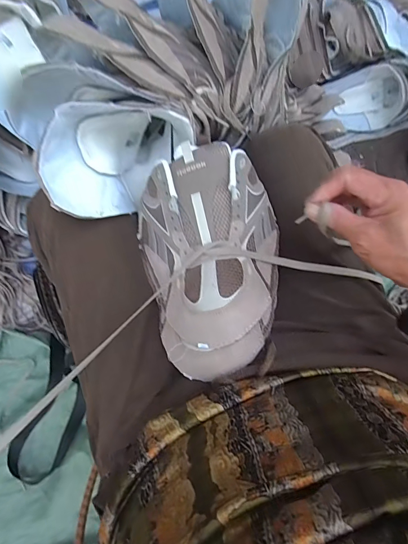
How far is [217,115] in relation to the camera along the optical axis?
454mm

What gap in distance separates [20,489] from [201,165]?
71.7 cm

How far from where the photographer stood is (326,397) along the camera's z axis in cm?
28.0

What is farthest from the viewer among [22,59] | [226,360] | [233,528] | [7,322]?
[7,322]

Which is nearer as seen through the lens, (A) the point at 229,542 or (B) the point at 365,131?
(A) the point at 229,542

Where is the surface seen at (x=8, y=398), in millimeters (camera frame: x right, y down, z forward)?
(-426, 275, 760)

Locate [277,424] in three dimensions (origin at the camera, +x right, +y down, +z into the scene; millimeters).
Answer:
(56, 116, 266)

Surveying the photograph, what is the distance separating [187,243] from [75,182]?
0.14 meters

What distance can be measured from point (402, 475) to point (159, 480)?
0.18 m

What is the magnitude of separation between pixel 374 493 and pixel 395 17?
1208 millimetres

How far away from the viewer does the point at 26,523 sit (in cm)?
66.6

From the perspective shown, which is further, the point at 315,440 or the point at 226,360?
the point at 226,360

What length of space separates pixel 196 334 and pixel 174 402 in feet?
0.28

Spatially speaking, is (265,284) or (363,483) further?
(265,284)

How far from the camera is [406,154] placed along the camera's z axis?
3.152 feet

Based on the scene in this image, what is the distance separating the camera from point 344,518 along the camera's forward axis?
0.18m

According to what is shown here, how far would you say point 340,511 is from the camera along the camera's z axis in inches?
7.06

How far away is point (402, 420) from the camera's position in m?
0.25

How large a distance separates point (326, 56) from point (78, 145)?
79.7 cm

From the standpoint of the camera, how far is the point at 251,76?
0.45m

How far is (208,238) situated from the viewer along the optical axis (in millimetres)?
366

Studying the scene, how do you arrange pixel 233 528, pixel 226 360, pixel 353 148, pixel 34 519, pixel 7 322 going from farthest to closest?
pixel 353 148
pixel 7 322
pixel 34 519
pixel 226 360
pixel 233 528

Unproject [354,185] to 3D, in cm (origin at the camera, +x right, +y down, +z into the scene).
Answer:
(12.5, -7.2, 29.0)
